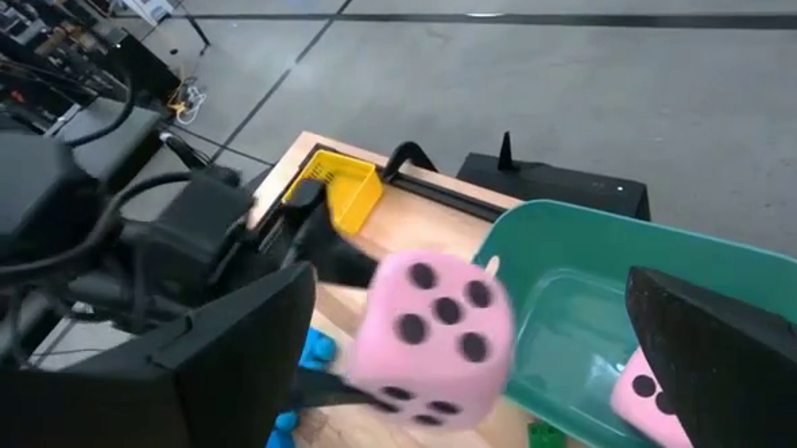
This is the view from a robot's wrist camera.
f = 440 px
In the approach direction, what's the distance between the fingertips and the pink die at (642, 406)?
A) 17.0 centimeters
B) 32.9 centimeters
A
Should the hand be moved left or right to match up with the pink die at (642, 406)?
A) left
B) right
B
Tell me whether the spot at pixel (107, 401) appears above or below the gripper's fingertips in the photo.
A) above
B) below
B
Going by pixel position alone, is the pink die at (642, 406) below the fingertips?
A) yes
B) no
A
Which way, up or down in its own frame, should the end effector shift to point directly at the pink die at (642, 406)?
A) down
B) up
A
